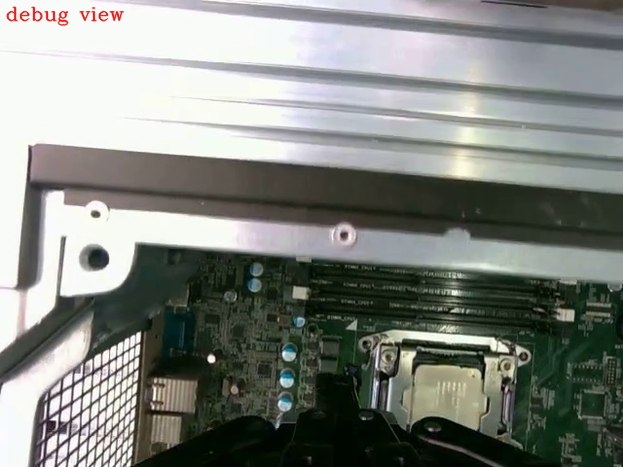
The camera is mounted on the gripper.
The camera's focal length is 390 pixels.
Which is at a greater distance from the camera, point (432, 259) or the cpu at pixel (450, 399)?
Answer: the cpu at pixel (450, 399)
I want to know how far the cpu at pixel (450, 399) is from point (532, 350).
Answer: approx. 0.059 m
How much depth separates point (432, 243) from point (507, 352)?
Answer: approx. 0.150 m
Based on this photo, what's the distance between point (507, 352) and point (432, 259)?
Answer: approx. 0.188 m
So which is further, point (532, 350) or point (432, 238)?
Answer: point (532, 350)
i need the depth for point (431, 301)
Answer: approx. 0.228 m
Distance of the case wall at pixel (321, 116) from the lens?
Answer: approx. 0.247 m
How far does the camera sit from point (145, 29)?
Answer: approx. 0.242 m
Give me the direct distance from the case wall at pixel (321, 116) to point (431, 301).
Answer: approx. 0.133 m
